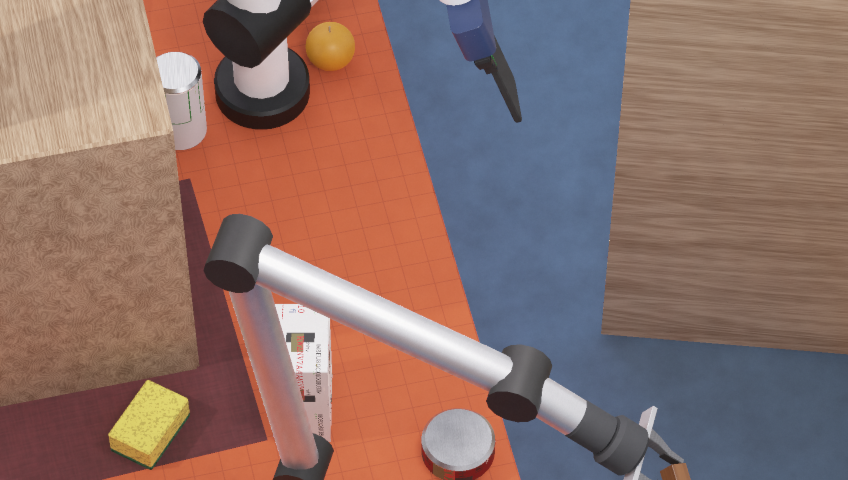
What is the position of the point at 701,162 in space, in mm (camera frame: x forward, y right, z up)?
(4046, 378, 106)

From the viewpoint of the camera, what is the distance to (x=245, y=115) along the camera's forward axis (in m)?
3.695

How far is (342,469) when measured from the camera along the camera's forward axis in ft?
11.257

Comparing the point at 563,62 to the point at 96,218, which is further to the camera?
the point at 563,62

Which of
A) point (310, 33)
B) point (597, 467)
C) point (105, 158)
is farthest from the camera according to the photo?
point (597, 467)

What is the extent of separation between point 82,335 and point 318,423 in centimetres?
28.9

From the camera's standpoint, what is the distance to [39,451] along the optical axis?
3.445 metres

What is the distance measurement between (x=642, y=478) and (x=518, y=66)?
1758 millimetres

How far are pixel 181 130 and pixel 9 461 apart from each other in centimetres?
48.6

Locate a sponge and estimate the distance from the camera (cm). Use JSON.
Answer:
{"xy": [149, 424], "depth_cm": 342.3}

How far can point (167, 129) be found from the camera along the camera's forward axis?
3144mm

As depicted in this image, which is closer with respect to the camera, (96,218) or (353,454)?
(96,218)

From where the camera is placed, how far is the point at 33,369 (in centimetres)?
343.4

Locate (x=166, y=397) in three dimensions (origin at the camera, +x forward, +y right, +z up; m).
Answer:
(3.444, -0.298, -0.183)

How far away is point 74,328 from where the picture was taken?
11.113ft

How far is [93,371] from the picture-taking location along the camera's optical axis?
346.6 cm

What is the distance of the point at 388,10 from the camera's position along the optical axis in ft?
15.666

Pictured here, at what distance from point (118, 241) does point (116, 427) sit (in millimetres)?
261
